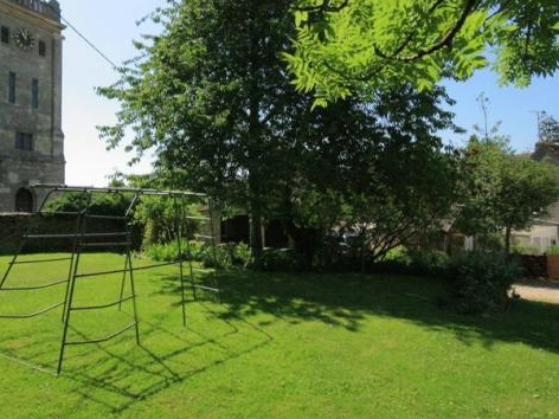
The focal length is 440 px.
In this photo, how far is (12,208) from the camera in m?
26.5

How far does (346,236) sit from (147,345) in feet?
32.6

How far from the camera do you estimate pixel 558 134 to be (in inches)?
2482

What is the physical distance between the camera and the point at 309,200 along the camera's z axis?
46.5 ft

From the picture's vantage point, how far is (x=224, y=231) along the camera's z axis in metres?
20.7

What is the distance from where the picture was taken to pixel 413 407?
489cm

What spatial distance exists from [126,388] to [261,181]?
25.8ft

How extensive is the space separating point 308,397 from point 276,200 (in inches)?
336

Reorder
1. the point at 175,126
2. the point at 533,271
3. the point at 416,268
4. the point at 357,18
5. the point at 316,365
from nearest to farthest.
the point at 357,18 < the point at 316,365 < the point at 175,126 < the point at 416,268 < the point at 533,271

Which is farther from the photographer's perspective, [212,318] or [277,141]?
[277,141]

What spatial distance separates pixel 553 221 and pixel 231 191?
2477cm

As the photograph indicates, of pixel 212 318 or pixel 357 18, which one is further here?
pixel 212 318

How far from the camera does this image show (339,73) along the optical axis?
13.9 ft

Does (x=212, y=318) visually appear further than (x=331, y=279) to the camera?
No

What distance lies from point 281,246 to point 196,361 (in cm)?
1364

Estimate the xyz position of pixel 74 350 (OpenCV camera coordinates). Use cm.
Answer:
(-277, 190, 575)

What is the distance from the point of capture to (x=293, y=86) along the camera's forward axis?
491 inches

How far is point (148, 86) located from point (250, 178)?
423 centimetres

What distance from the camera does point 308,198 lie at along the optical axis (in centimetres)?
1416

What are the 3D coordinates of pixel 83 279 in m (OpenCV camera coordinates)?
(-5.18, 1.86, 11.23)

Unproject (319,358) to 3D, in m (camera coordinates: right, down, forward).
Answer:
(0.51, 2.01, 6.23)

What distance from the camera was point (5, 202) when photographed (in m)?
26.1

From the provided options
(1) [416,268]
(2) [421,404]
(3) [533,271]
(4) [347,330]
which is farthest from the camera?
(3) [533,271]
